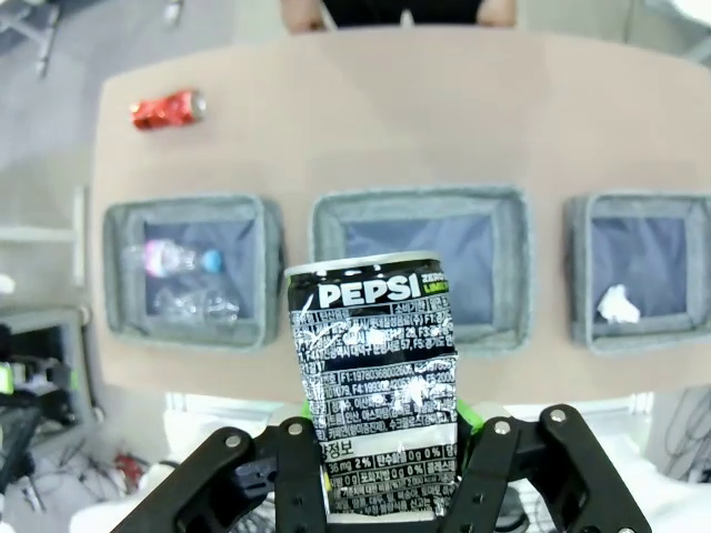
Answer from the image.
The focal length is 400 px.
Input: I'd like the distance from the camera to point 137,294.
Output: It's roughly 63.8 cm from the lens.
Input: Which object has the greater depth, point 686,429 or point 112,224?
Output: Point 686,429 is deeper.
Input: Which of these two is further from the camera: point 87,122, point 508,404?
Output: Point 87,122 is further away.
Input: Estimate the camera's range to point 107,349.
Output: 66.9 cm.
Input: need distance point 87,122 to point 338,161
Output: ~182.4 cm
